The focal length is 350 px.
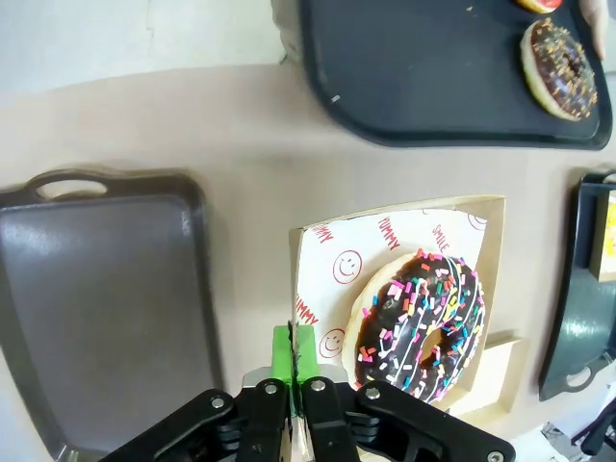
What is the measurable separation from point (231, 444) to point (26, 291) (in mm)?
359

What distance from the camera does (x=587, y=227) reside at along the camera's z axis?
412 mm

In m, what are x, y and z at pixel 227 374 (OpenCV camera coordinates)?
(-0.084, 0.155, 0.370)

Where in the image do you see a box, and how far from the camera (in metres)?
(322, 256), 0.154 metres

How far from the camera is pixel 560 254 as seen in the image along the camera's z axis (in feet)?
1.420

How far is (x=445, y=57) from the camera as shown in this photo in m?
0.337

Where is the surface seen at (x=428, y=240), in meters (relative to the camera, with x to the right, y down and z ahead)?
(0.067, 0.001, 0.176)

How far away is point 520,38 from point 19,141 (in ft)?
2.039

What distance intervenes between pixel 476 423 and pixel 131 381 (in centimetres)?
49.3

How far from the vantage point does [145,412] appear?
1.160 feet

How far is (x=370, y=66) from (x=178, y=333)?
1.122 feet

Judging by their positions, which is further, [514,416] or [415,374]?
[514,416]

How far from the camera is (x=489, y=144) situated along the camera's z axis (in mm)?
372

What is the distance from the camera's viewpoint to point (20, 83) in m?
0.267

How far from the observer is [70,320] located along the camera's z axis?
1.045 ft

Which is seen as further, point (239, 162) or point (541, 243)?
point (541, 243)

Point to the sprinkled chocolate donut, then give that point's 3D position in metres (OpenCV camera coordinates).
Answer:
(405, 297), at (0.048, 0.028, 0.156)

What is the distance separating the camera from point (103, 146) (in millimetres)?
303
